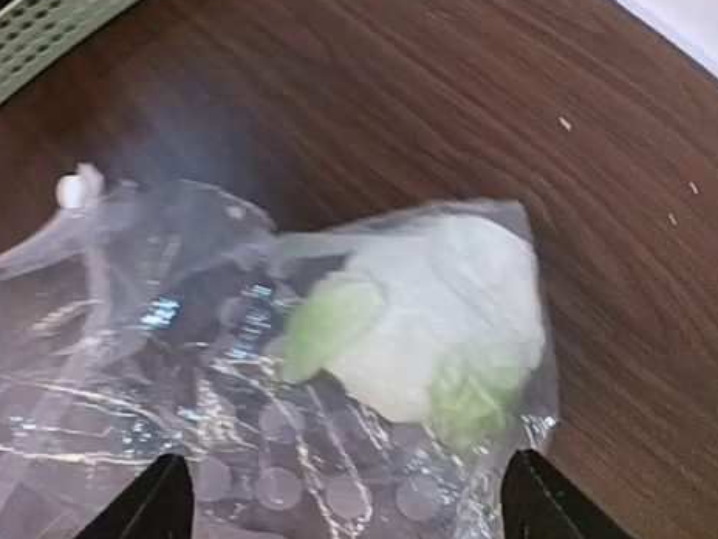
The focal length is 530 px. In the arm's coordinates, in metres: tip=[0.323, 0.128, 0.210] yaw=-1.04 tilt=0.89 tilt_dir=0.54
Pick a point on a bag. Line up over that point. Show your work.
Bag: pixel (348, 380)
Where the gripper would land: (357, 464)
Gap right in the image ≈ -0.003 m
Gap up in the image ≈ 0.040 m
Image right, in the arm's axes = (cos(yaw), sin(yaw)) = (cos(-1.04), sin(-1.04)) = (0.506, -0.862)
Image up, in the arm's axes = (-sin(yaw), cos(yaw)) = (0.862, 0.506)
Move = gap right × image right + gap up × image up = -0.003 × (0.506, -0.862) + 0.040 × (0.862, 0.506) = (0.033, 0.023) m
Target = tip + move = (0.323, 0.128) + (0.033, 0.023) = (0.356, 0.151) m
Length of the move = √(0.033² + 0.023²) = 0.040 m
Lined up before moving (within 0.02 m)? 0.040 ≥ 0.02, so no
